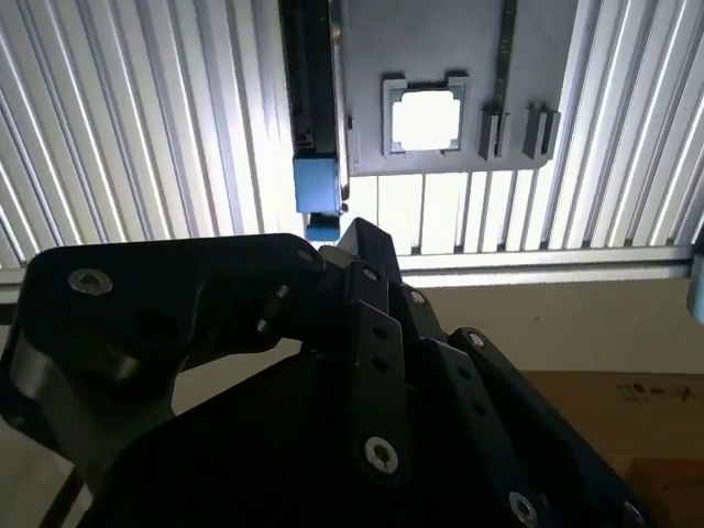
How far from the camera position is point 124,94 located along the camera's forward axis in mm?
323

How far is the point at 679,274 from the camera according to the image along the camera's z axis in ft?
1.38

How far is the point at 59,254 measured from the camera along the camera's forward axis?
7.5 cm

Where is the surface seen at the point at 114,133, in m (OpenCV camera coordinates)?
(-0.185, -0.102, 0.338)

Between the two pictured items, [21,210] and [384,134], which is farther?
[21,210]

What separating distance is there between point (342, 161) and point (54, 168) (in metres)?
0.28

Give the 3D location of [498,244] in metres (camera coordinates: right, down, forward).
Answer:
(0.137, -0.017, 0.403)

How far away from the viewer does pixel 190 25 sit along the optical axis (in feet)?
0.99

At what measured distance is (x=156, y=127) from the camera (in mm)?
336

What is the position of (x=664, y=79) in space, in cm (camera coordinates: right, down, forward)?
(24.0, -14.1, 33.0)

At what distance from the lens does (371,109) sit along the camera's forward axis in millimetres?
325

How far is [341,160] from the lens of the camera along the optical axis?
201mm

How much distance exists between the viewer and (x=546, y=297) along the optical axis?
4.075 feet

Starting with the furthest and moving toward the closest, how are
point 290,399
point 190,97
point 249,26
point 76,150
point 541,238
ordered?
point 541,238 > point 76,150 > point 190,97 > point 249,26 > point 290,399

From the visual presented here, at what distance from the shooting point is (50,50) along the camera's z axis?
307 mm

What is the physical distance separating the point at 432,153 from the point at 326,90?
0.18 meters

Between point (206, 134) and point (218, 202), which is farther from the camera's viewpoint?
point (218, 202)

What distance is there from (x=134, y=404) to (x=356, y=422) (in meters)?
0.04

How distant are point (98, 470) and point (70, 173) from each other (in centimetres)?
36.5

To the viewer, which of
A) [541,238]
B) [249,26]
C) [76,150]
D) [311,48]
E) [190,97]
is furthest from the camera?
[541,238]

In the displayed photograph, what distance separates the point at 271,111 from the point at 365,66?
7.9cm

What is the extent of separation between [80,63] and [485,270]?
14.63 inches

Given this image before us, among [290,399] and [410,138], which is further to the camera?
[410,138]
